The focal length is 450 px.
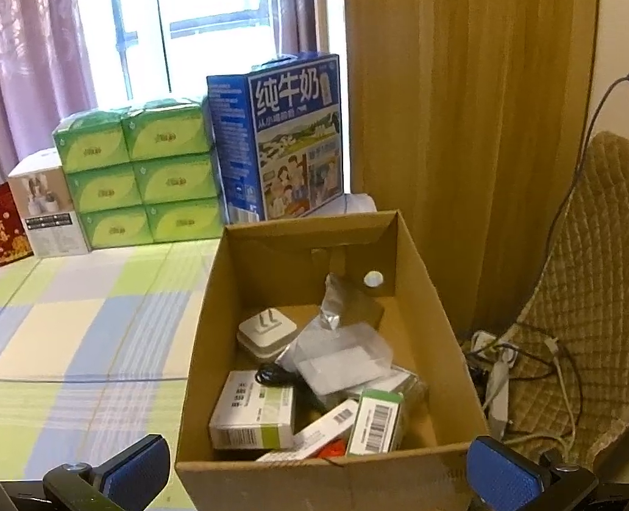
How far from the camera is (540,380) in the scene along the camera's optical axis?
2.768 ft

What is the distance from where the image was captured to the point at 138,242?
77.5cm

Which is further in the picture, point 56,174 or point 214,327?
point 56,174

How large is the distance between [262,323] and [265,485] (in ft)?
0.882

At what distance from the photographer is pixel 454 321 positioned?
1.078 m

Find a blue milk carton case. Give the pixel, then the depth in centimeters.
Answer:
(278, 140), 70.3 centimeters

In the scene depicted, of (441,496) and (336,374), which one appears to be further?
(336,374)

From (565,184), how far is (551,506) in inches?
38.96

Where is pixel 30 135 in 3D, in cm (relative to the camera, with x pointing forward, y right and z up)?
(151.8, -111.1, 52.2)

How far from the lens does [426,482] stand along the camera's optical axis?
0.914 ft

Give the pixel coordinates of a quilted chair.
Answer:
[624, 286]

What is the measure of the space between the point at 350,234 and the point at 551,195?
60.6 cm

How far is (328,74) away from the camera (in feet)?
2.444

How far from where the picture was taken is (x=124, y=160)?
0.686m

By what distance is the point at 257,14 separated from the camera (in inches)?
112.63

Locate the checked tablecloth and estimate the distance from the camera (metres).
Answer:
[45, 346], 0.568 metres

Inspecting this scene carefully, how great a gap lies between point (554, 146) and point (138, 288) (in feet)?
2.743

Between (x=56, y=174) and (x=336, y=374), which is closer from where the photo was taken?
(x=336, y=374)

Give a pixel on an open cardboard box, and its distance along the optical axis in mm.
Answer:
(320, 486), 274 mm

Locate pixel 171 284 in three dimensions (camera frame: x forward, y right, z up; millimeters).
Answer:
(671, -217, -40)

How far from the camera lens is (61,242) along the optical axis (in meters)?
0.763

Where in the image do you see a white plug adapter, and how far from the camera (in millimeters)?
[266,335], 514 millimeters
